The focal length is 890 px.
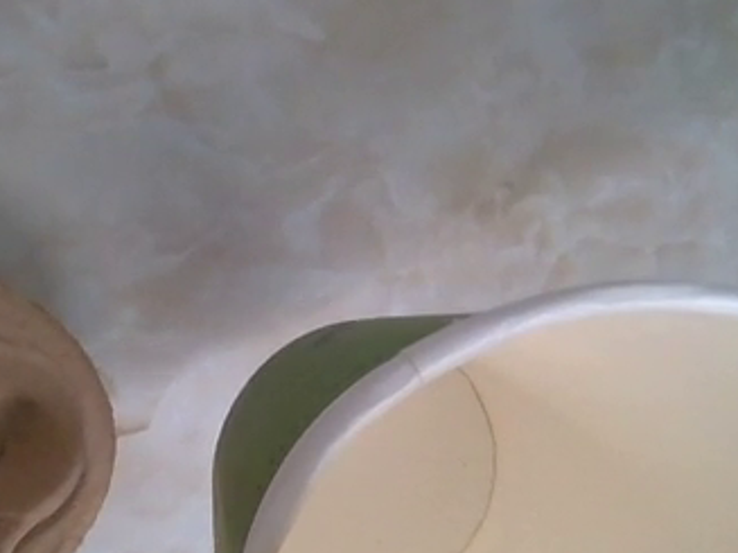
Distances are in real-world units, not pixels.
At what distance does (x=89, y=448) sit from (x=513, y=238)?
16.1 cm

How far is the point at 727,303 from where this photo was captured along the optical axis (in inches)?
3.71

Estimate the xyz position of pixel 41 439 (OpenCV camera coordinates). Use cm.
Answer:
(-9.0, 4.5, 23.5)

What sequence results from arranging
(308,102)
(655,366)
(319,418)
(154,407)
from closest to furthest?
(319,418), (655,366), (154,407), (308,102)

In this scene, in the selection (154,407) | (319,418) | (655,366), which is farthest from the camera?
(154,407)

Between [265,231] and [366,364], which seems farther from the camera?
[265,231]

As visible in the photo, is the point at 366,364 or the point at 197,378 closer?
the point at 366,364

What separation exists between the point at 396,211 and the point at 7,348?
0.135m

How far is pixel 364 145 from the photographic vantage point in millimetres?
293

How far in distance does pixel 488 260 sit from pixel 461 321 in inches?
8.71

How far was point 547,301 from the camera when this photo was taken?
8.9cm

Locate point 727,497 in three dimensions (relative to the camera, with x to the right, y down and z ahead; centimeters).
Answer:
(5.0, 3.1, 13.2)

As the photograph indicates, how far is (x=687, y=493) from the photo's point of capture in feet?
0.455

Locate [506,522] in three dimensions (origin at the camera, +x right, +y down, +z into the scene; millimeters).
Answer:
(25, 46, 170)

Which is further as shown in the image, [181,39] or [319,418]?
[181,39]

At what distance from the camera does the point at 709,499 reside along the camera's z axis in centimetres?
13.5

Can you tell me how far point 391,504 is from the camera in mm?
175

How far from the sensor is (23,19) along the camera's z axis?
0.840 feet

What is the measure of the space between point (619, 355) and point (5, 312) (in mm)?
148

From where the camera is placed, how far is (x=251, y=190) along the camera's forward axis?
0.279m

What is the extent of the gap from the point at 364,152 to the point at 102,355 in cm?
10.6

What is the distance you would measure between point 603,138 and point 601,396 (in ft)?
0.653

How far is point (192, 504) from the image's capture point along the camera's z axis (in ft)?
0.881
